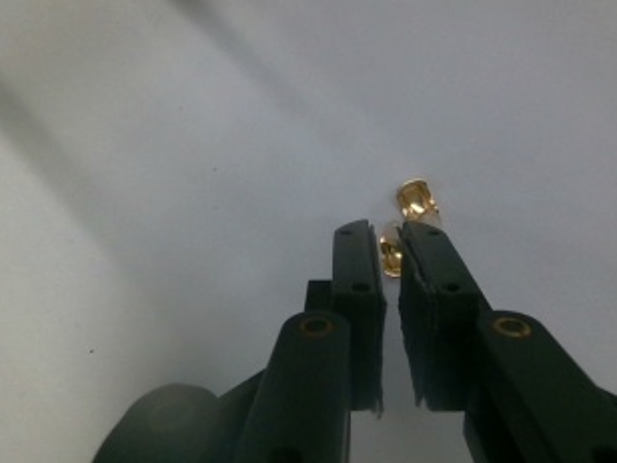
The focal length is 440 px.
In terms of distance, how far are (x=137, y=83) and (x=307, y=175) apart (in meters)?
0.06

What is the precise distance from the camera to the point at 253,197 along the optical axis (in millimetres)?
132

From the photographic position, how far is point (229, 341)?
0.437 feet

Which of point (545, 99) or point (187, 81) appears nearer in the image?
point (545, 99)

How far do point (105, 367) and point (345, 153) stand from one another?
10.0 centimetres

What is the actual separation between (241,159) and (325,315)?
0.240 feet

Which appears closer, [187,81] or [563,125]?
[563,125]

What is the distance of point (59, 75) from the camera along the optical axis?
0.14 metres

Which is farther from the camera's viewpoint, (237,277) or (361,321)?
(237,277)

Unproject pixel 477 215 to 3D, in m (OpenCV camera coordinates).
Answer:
(0.048, -0.004, 0.119)

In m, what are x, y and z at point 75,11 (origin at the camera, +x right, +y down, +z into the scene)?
(-0.073, -0.069, 0.143)

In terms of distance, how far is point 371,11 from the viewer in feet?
0.41

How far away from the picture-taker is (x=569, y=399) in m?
0.05

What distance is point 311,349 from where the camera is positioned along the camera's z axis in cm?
6.5

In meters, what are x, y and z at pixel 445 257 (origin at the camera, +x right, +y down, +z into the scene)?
(0.026, 0.005, 0.082)

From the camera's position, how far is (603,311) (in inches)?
4.42

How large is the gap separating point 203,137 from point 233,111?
0.040 feet

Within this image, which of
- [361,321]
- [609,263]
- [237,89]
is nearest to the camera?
[361,321]

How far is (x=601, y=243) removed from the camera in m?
0.11

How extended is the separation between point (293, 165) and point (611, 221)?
9.1 cm

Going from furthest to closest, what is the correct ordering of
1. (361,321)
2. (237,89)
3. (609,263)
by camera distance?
(237,89)
(609,263)
(361,321)

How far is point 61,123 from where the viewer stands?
0.14 metres

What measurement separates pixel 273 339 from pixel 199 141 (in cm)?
6.4
